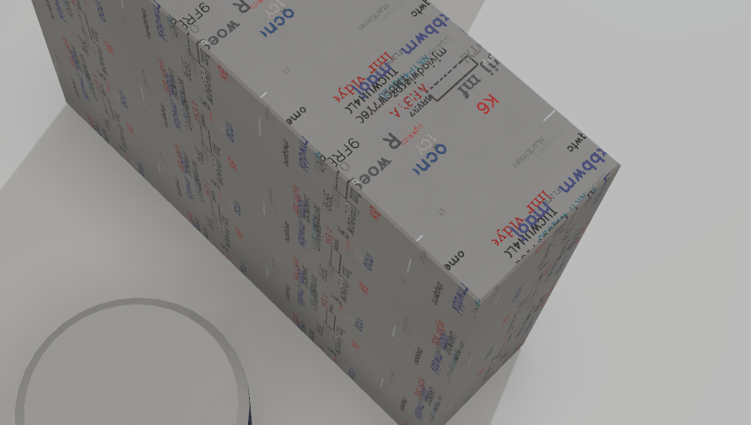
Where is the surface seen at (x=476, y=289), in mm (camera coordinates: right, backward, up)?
(27, -350, -21)

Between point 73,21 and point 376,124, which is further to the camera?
point 73,21

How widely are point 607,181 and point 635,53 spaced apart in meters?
0.227

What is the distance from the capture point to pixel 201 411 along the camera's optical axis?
1.546 ft

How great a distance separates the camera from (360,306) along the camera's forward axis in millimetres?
436

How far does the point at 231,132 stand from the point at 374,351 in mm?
101

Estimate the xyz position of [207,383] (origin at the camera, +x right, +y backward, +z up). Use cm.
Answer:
(-6.2, -47.5, -6.3)

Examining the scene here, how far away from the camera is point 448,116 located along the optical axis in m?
0.370

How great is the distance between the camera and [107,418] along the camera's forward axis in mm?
468

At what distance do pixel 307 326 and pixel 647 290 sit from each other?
143 mm

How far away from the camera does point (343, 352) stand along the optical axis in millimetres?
496

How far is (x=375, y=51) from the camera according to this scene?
1.235 ft

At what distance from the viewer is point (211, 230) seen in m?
0.519

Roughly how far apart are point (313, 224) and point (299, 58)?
0.061 m

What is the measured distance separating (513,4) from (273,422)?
0.722 ft

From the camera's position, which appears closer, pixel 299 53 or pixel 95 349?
pixel 299 53

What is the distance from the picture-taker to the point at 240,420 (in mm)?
472

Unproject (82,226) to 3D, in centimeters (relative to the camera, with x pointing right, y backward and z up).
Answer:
(-12.1, -53.4, -0.6)

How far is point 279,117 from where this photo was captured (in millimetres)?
367

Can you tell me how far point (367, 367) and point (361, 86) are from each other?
147mm
